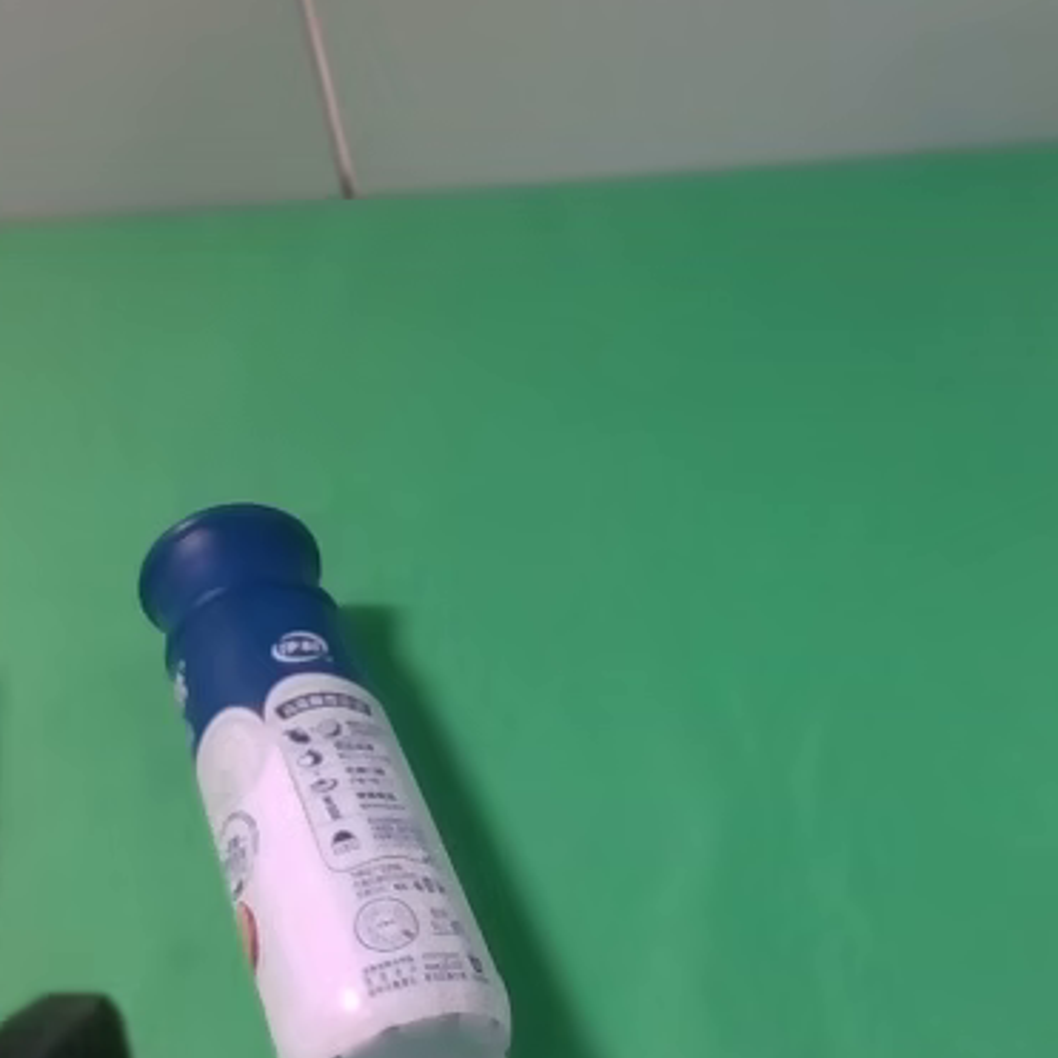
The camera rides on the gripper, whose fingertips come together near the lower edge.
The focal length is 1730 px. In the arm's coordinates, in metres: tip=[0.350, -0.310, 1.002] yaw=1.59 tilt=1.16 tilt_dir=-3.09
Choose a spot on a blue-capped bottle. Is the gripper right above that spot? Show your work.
Blue-capped bottle: pixel (326, 831)
Spot straight below the gripper: below the image
Offset right in the image ~ -0.102 m
Offset up in the image ~ 0.179 m
Image right, in the arm's axes = (cos(yaw), sin(yaw)) = (cos(1.59), sin(1.59)) = (-0.019, 1.000)
Image up, in the arm's axes = (-sin(yaw), cos(yaw)) = (-1.000, -0.019)
Move = offset right * image right + offset up * image up = -0.102 * (-0.019, 1.000) + 0.179 * (-1.000, -0.019) = (-0.177, -0.105) m
New position = tip + move = (0.350, -0.310) + (-0.177, -0.105) = (0.173, -0.415) m
Distance to move = sqrt((-0.177)**2 + (-0.105)**2) = 0.206 m
Lined up (within 0.02 m)? 0.206 >= 0.02, so no
